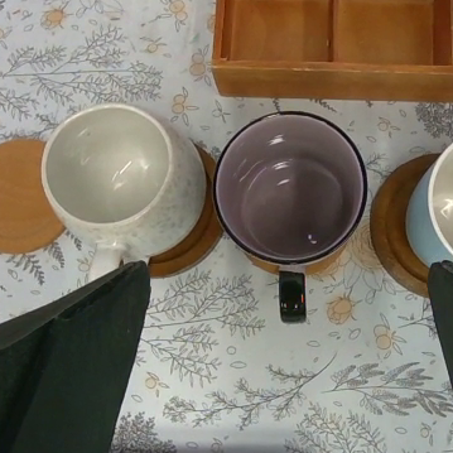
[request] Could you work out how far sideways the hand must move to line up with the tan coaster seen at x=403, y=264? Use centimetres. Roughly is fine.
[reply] right 8
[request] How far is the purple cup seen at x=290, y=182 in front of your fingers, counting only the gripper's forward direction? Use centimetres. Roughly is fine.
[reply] 17
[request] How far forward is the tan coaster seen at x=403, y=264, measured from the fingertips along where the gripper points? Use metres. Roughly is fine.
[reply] 0.12
